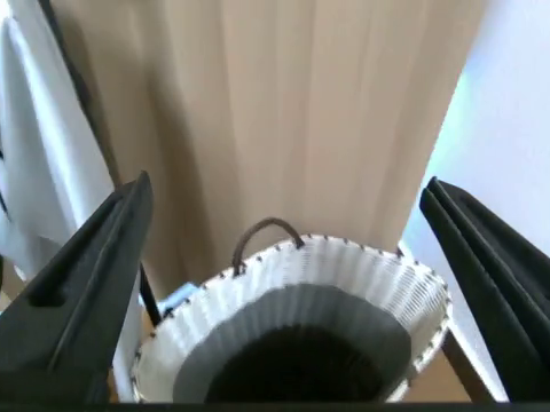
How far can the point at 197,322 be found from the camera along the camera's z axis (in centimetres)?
65.1

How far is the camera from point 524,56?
0.710 metres

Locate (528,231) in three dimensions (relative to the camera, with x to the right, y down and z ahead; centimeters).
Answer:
(51.7, 5.3, 77.6)

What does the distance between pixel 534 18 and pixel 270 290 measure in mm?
698

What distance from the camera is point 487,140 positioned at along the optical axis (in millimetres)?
825

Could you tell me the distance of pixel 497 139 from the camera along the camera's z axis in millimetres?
806

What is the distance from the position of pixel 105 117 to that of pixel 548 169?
85.8 centimetres

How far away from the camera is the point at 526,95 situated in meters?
0.735

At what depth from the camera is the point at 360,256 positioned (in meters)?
0.717

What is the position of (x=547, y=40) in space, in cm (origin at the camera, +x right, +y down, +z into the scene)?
(48.5, -29.6, 67.8)

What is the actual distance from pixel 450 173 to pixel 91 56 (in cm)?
82.7

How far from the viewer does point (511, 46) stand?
0.716 m

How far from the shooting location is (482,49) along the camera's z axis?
0.754 metres

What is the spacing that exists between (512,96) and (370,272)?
0.450 meters

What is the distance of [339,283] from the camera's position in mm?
771

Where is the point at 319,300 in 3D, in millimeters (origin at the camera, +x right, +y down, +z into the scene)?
(93, 202, 804)
